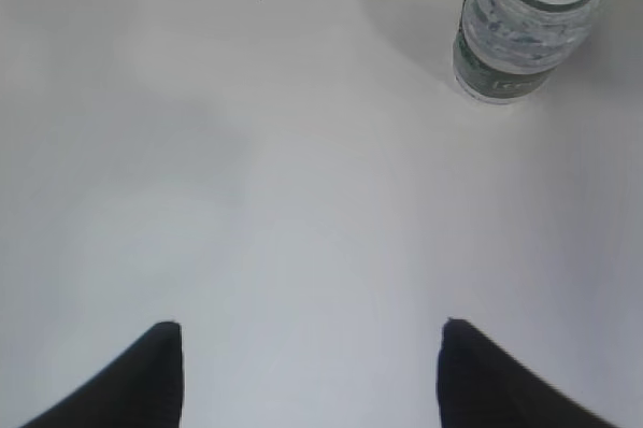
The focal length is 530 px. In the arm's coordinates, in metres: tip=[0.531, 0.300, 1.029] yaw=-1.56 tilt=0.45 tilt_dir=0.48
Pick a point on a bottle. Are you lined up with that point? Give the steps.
Bottle: at (522, 26)
Going straight down, the gripper lands at: (382, 276)
Error right in the picture: about 0.067 m
Error up in the picture: about 0.118 m
Picture right, in the arm's axes = (cos(yaw), sin(yaw)) = (cos(-1.56), sin(-1.56)) = (0.011, -1.000)
Picture up, in the arm's axes = (-sin(yaw), cos(yaw)) = (1.000, 0.011)
Move = error right * picture right + error up * picture up = 0.067 * (0.011, -1.000) + 0.118 * (1.000, 0.011) = (0.119, -0.066) m
Goal = tip + move = (0.531, 0.300) + (0.119, -0.066) = (0.650, 0.234) m
Distance to move = sqrt(0.119^2 + (-0.066)^2) = 0.136 m
Lined up (within 0.02 m)? 0.136 >= 0.02, so no
